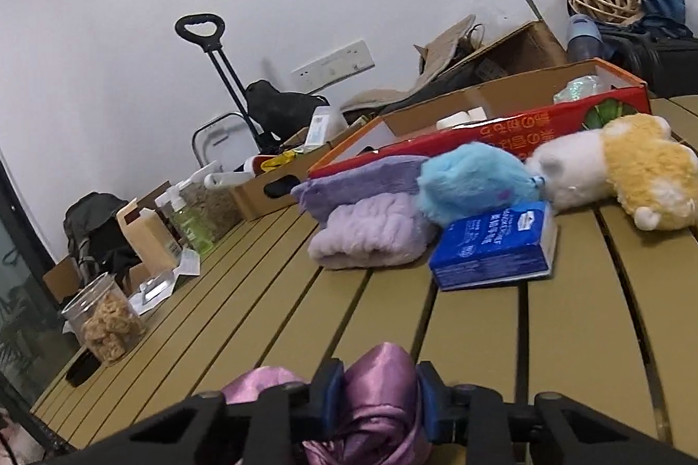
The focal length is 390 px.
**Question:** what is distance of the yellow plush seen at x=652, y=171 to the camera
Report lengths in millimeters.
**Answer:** 173

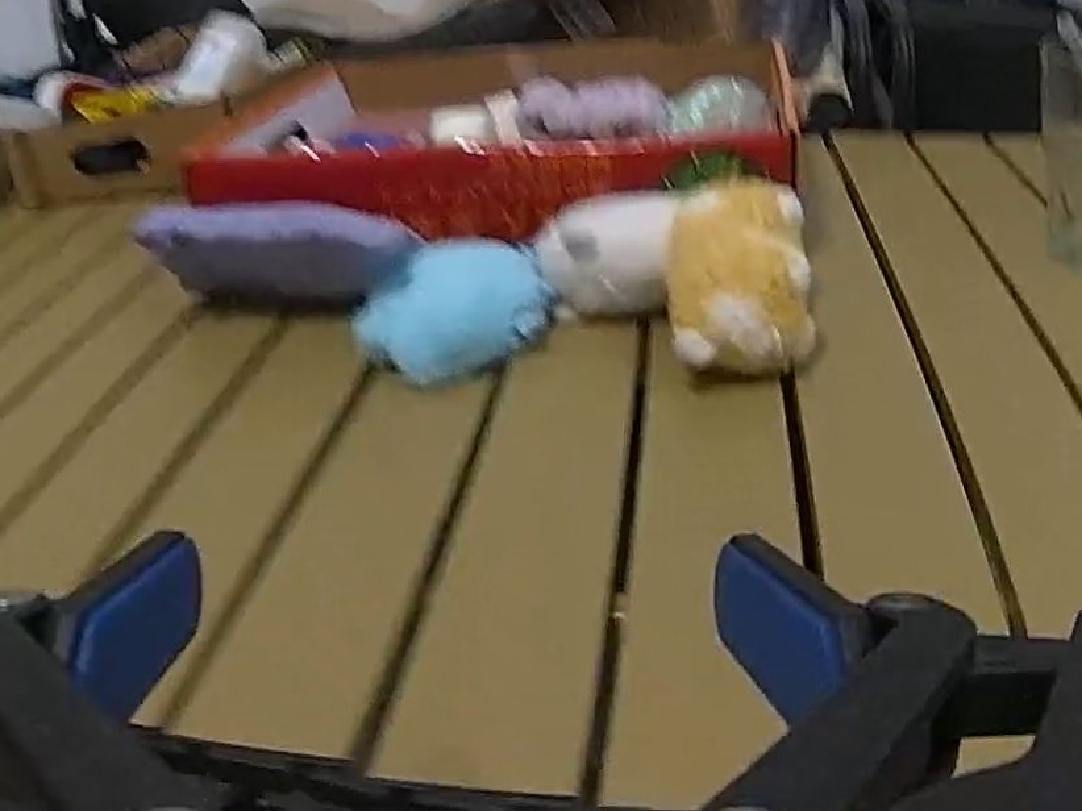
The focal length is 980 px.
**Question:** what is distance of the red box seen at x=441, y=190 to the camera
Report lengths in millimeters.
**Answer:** 489

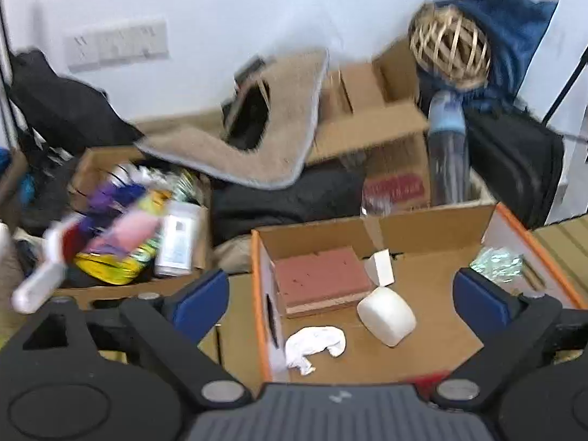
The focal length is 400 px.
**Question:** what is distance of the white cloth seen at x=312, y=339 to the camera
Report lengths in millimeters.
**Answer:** 392

